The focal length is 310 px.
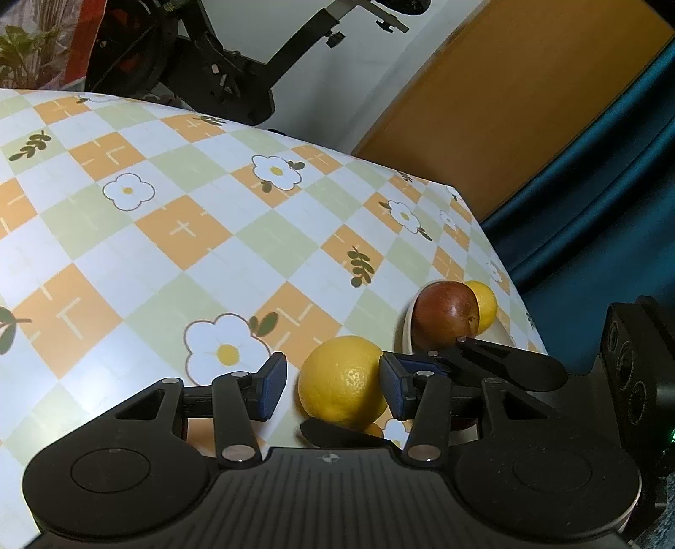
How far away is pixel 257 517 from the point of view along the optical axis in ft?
0.138

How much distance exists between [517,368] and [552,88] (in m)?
0.562

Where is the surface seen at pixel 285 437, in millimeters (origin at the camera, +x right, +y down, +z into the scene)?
(-29, 92, 175)

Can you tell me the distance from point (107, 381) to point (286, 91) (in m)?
1.176

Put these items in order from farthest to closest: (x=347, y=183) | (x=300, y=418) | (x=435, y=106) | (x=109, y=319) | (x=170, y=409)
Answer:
(x=435, y=106) > (x=347, y=183) > (x=300, y=418) > (x=109, y=319) > (x=170, y=409)

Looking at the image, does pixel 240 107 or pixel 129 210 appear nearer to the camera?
pixel 129 210

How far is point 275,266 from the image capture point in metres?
0.243

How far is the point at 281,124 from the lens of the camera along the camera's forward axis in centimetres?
112.5

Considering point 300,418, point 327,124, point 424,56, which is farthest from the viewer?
point 327,124

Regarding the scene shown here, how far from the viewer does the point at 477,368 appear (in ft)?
0.572

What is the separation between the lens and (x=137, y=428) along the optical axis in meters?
0.061

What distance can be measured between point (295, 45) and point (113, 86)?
0.649 m

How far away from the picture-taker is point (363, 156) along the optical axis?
59.5cm

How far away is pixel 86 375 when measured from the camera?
127 millimetres

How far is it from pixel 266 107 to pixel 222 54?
311 mm

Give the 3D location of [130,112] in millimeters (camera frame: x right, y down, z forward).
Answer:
(-211, -179, 245)

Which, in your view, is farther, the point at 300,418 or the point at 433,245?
the point at 433,245

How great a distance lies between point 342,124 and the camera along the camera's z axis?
1.124 m

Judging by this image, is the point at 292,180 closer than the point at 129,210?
No

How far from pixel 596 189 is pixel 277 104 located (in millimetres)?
1081

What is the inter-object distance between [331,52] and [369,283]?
101.1cm

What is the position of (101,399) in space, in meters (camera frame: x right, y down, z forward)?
(-0.123, 0.061, 0.127)

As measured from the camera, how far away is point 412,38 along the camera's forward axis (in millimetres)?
826
